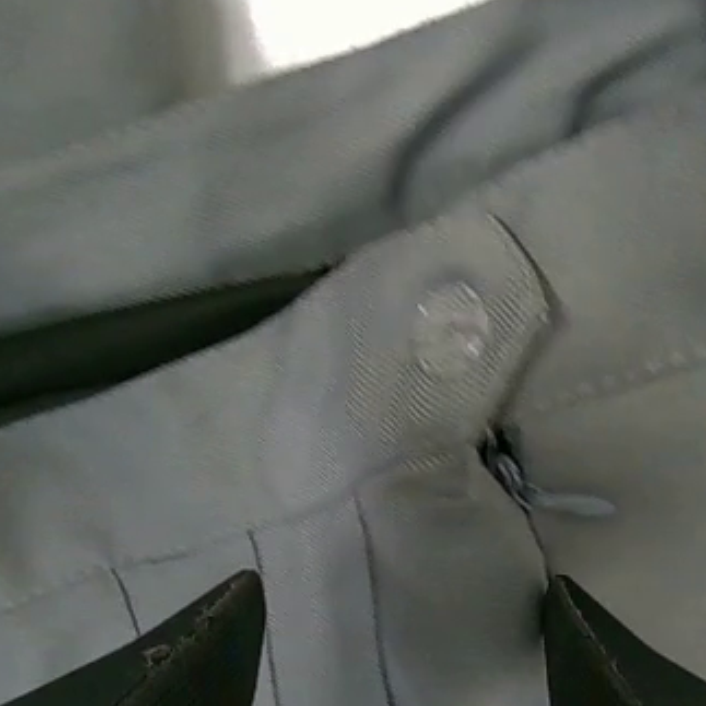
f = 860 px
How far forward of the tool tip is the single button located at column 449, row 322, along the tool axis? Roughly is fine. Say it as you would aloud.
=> three centimetres
